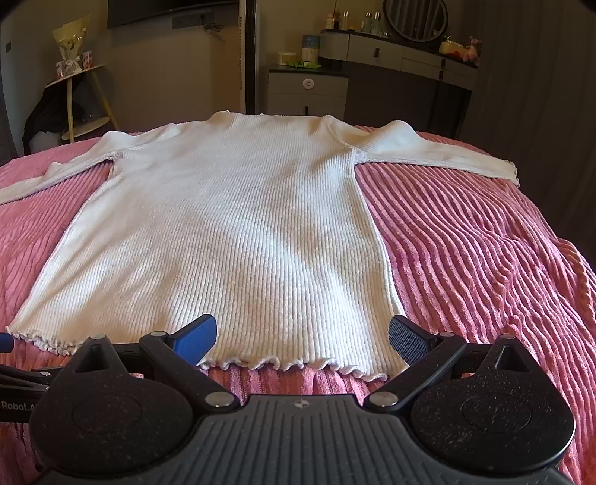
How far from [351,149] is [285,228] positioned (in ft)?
0.752

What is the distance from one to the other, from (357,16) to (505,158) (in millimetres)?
1095

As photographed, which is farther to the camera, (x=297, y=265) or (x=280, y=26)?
(x=280, y=26)

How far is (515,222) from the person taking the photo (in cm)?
37.0

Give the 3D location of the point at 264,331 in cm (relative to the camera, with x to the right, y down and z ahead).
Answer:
(-3.7, 6.7, 24.0)

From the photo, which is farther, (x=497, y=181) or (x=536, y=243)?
(x=497, y=181)

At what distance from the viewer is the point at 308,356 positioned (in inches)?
8.91

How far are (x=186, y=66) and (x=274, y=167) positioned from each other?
1548 mm

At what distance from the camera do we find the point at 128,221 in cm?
32.8

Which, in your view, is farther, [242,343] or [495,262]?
[495,262]

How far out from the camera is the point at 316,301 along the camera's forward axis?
0.265 m

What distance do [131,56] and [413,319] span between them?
2.076 m

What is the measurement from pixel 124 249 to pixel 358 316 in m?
0.286

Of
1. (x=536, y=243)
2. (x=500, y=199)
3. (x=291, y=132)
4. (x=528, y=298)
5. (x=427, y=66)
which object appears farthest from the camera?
(x=427, y=66)

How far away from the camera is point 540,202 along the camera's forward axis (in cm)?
84.1

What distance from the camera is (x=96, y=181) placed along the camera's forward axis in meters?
0.409

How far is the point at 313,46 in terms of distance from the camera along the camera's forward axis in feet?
4.029

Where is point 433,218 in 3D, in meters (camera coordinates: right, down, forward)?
(0.178, -0.052, 0.363)

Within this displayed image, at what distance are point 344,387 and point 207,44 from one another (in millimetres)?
1848

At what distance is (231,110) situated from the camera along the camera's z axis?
5.203ft

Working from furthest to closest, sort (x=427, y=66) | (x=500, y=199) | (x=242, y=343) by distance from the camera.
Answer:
(x=427, y=66), (x=500, y=199), (x=242, y=343)

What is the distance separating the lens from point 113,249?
0.966 ft

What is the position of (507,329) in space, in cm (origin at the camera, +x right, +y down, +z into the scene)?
(22.3, 8.2, 24.4)
